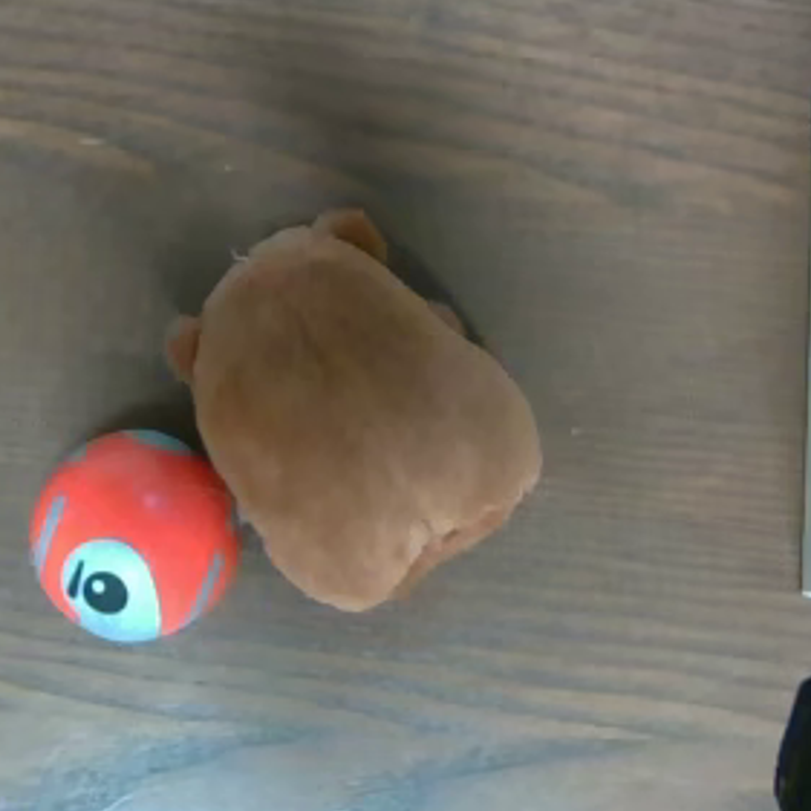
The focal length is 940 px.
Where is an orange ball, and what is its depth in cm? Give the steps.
Pixel: (134, 538)
Endpoints: (62, 465), (207, 610)
Span in the image = sqrt((207 - 62)**2 + (610 - 465)**2) = 205 px
Physical span ~ 5.6 cm
Depth = focal length * physical span / span in the image = 940 * 5.6 / 205 = 25.7 cm
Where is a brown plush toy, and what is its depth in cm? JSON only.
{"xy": [365, 422], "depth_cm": 22.6}
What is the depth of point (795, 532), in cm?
31.4
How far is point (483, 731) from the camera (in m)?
0.294
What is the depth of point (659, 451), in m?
0.317
